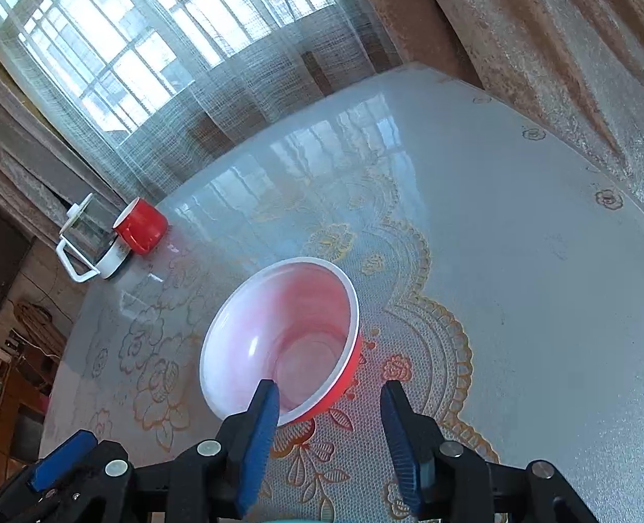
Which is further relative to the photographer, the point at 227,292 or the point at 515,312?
the point at 227,292

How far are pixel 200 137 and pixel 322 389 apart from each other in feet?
3.323

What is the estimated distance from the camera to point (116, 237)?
580 millimetres

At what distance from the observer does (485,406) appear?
14.4 cm

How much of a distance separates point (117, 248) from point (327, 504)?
63.7cm

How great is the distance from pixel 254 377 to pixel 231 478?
15.4cm

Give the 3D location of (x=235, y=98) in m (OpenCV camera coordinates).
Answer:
(-0.254, -0.488, 0.831)

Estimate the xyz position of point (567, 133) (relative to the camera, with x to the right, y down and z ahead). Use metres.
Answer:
(0.567, -0.328, 0.538)

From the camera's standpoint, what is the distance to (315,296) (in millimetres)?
209

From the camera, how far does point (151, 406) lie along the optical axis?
0.897 feet

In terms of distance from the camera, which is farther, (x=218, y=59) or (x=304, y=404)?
(x=218, y=59)

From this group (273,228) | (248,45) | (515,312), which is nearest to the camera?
(515,312)

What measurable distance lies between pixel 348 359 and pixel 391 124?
0.356 meters

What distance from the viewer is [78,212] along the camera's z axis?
51.3 cm

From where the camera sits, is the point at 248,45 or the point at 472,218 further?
the point at 248,45

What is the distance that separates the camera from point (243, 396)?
191mm

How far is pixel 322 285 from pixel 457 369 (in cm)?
9.8

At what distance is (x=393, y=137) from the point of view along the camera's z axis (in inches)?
14.81

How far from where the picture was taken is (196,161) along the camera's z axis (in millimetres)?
956

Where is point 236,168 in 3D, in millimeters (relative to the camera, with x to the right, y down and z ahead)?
(-161, -180, 576)

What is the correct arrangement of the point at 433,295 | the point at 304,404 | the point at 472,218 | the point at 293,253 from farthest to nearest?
the point at 293,253, the point at 472,218, the point at 433,295, the point at 304,404

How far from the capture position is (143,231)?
515mm

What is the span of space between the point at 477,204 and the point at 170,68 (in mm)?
1060
